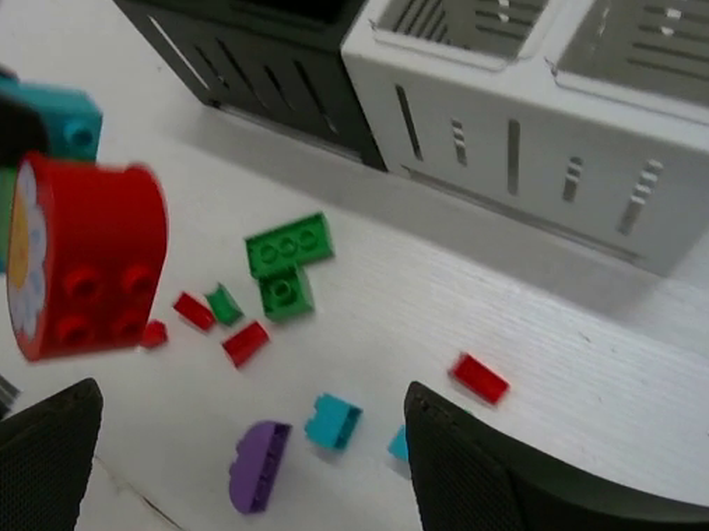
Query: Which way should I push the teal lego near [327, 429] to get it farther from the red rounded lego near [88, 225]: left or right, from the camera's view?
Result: Right.
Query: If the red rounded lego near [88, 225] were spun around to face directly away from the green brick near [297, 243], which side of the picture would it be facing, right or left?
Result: Left.
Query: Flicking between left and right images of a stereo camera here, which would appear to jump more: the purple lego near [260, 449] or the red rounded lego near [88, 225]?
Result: The red rounded lego.
